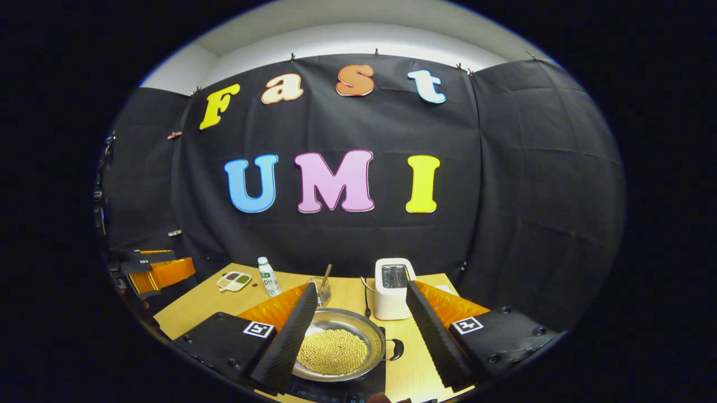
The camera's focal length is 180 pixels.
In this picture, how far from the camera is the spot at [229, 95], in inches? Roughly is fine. approx. 26 in
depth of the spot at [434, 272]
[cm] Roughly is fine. approx. 91 cm
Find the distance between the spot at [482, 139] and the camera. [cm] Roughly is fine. approx. 77 cm
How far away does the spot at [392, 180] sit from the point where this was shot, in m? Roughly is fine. approx. 0.83 m
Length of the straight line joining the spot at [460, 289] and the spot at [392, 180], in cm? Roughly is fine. approx. 89 cm
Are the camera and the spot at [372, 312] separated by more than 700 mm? no
